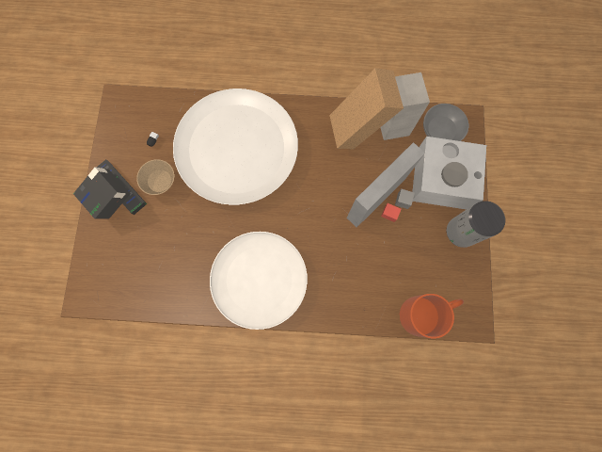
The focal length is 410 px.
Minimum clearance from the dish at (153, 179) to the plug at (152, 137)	45mm
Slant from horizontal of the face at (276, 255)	2 degrees
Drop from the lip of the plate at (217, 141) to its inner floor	17mm
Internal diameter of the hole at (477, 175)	16mm
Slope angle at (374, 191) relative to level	0 degrees
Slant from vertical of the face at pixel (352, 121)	26 degrees
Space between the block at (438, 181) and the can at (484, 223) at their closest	17mm
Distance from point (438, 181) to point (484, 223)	124mm
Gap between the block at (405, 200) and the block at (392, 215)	9mm
